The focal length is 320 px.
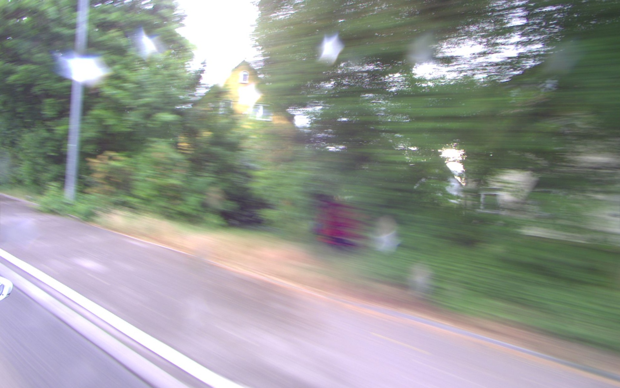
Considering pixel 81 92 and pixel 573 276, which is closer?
pixel 573 276

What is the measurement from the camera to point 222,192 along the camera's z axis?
1108 cm

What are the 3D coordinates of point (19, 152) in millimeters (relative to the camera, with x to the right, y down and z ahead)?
(-11084, -1825, 12116)

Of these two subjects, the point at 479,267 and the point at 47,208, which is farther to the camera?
the point at 47,208

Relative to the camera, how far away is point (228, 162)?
1082 cm

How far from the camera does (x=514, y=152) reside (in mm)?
3928

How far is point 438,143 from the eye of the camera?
12.6ft

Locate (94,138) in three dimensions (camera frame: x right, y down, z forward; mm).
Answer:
(-6864, -1948, 10087)

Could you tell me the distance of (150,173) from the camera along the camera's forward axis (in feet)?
31.4

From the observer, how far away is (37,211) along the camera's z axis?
9.11 m

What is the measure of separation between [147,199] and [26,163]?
22.4ft

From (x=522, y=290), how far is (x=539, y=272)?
1.37ft

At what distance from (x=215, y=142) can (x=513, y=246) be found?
993 centimetres

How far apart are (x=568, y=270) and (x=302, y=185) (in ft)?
17.7

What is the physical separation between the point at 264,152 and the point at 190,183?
5657mm

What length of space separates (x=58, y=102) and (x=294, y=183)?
378 inches

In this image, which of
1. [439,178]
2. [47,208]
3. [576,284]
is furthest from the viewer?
[47,208]

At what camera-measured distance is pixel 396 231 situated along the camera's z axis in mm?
4907

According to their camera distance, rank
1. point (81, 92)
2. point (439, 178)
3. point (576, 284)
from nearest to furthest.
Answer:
1. point (576, 284)
2. point (439, 178)
3. point (81, 92)

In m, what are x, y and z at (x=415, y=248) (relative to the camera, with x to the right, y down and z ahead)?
(1.54, 0.64, 4.70)

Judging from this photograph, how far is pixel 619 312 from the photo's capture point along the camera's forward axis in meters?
3.41

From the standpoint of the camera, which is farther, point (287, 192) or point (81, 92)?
point (81, 92)

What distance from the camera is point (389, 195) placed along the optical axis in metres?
5.72
